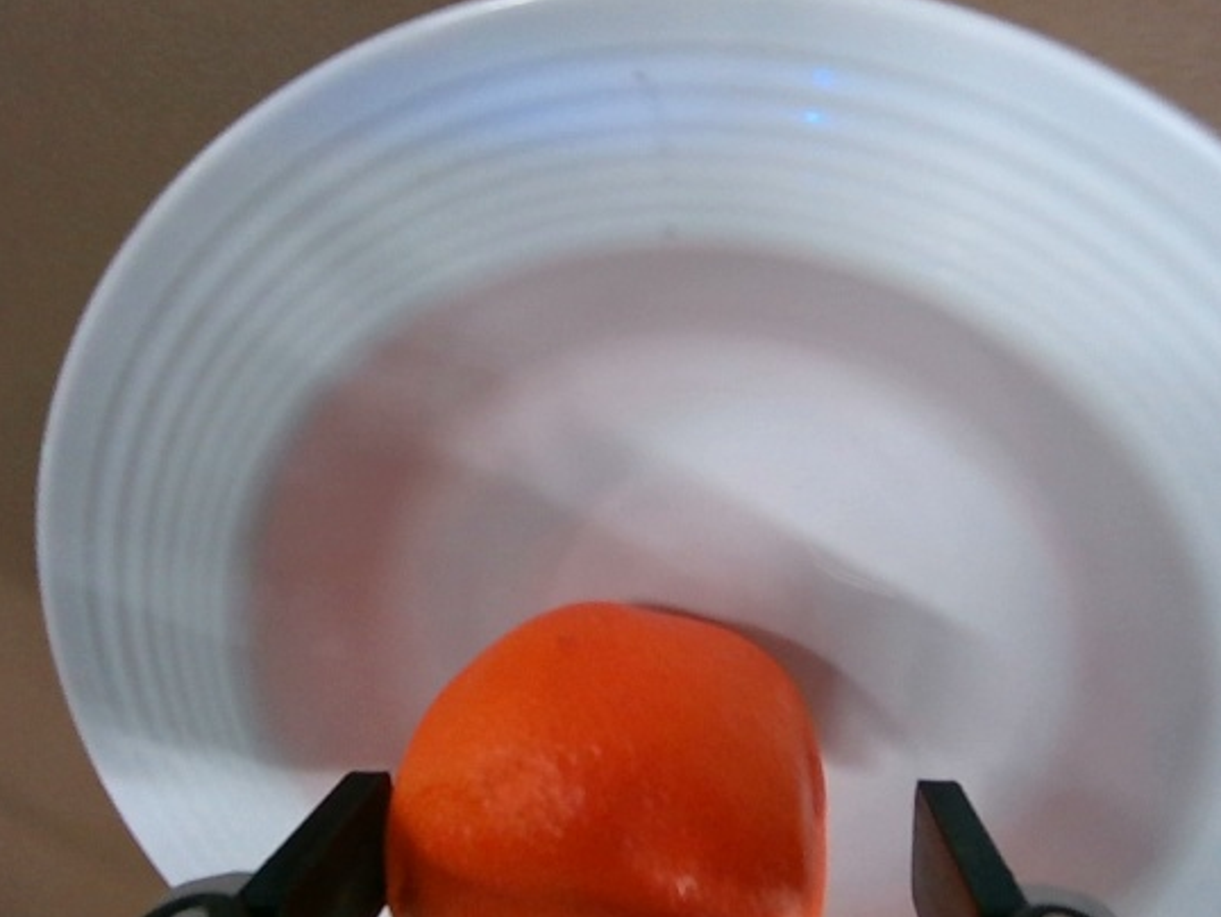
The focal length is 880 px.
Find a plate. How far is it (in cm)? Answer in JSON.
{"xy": [661, 144], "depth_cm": 10.8}
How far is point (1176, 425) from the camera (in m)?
0.113
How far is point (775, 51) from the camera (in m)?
0.097
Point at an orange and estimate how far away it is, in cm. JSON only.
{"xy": [609, 818], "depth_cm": 11.8}
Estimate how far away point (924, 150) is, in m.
0.103
